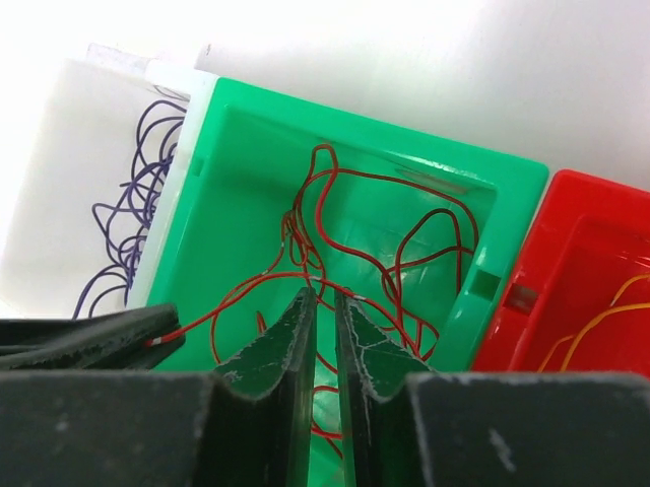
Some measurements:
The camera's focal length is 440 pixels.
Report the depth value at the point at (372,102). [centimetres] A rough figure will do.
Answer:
22 cm
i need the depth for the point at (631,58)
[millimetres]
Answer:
169 mm
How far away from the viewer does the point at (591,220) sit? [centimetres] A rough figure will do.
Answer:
11 cm
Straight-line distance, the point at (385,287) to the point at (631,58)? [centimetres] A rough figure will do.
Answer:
14 cm
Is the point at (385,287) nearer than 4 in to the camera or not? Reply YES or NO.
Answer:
NO
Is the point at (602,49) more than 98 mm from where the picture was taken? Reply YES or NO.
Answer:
YES
